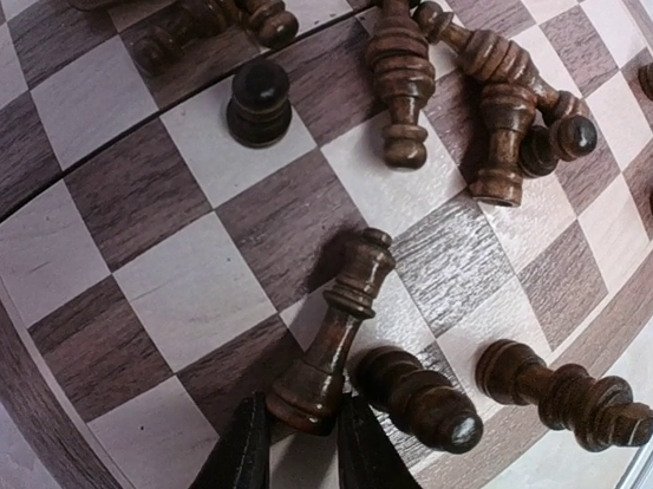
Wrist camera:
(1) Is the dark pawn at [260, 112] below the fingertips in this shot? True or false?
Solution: false
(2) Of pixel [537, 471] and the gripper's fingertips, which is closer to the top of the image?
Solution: the gripper's fingertips
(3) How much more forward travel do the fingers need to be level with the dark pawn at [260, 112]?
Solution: 1.9 centimeters
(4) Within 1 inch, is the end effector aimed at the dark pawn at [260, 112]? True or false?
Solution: false
